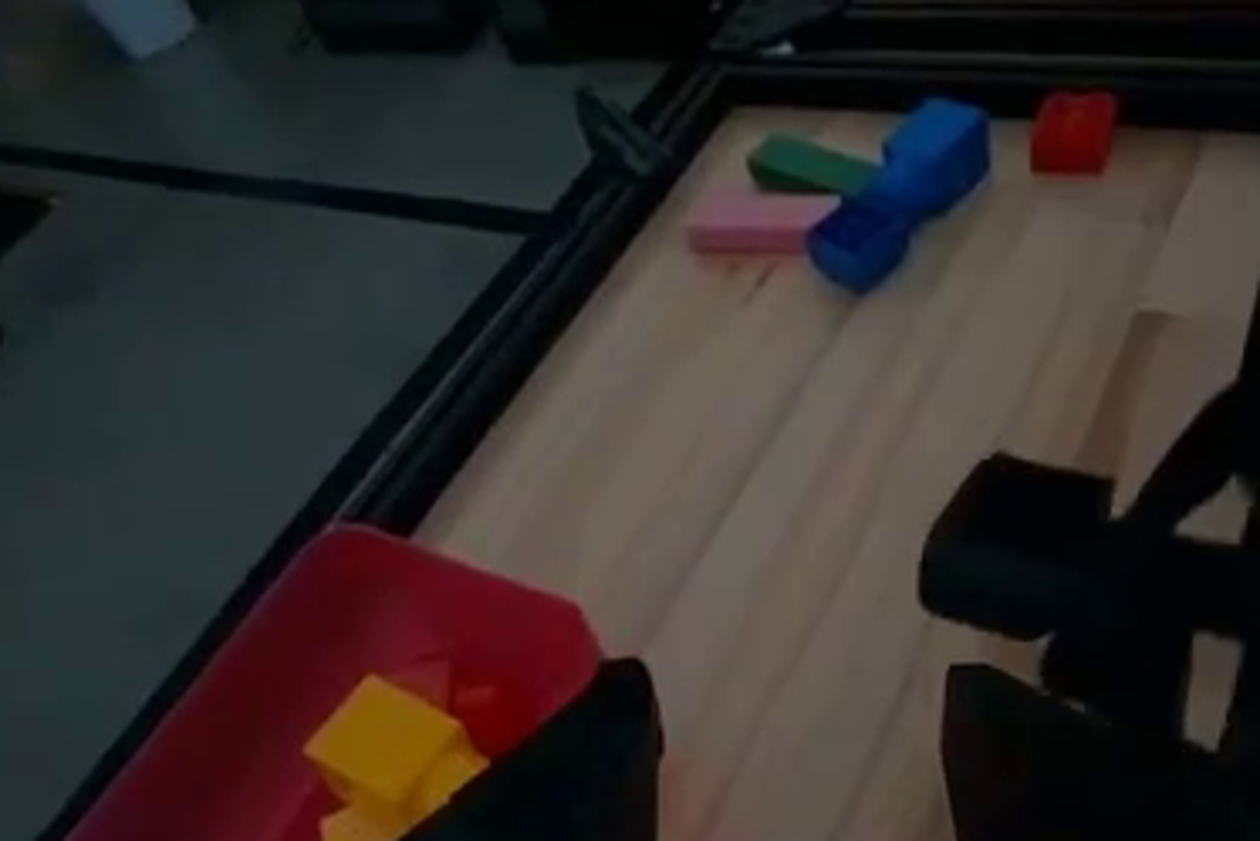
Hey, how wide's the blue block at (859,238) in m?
~0.041 metres
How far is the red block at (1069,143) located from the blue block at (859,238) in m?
~0.106 metres
